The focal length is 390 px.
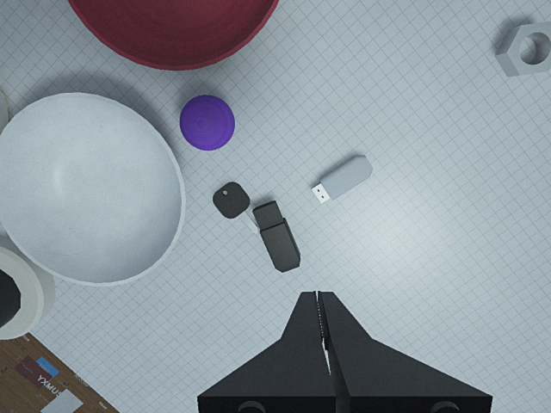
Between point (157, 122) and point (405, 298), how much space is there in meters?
0.25

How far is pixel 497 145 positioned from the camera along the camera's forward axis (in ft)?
0.97

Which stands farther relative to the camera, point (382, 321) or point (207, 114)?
point (382, 321)

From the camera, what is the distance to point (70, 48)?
0.958 ft

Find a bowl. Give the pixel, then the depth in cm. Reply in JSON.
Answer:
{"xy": [89, 189], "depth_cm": 31.5}

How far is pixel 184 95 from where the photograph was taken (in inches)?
11.68

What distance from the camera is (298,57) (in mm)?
286

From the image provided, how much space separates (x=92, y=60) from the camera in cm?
29.3

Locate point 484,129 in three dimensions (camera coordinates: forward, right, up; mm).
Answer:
(293, 158, 58)

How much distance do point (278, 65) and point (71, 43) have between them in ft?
0.51

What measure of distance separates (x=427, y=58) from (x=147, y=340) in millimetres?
331

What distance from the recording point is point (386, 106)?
0.957 ft

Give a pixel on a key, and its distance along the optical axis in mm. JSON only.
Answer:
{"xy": [234, 203], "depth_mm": 313}

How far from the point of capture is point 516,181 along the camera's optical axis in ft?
0.99

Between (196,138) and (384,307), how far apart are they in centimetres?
21.1

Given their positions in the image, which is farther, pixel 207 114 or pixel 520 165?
pixel 520 165

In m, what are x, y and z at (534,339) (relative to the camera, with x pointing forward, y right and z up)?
(0.334, 0.223, -0.115)

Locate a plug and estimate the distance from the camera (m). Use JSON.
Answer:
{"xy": [343, 178], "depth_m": 0.297}

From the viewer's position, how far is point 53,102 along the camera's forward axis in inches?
10.47

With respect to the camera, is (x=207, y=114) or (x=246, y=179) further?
(x=246, y=179)

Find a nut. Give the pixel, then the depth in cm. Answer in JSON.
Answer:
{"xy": [511, 46], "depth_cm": 26.2}

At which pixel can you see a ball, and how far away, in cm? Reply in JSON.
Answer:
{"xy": [207, 122], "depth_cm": 26.2}
